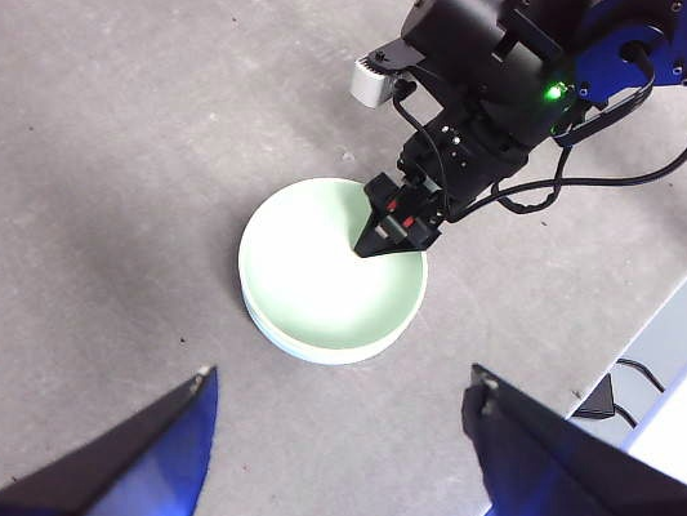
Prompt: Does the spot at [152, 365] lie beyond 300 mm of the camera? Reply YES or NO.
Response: YES

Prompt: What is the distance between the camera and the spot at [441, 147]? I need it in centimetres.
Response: roughly 37.3 cm

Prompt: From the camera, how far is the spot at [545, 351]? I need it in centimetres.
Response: roughly 51.3 cm

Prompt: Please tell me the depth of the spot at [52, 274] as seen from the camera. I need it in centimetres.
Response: roughly 47.5 cm

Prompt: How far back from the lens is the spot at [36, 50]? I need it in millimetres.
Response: roughly 566 mm

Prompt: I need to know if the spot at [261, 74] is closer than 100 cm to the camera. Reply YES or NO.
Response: YES

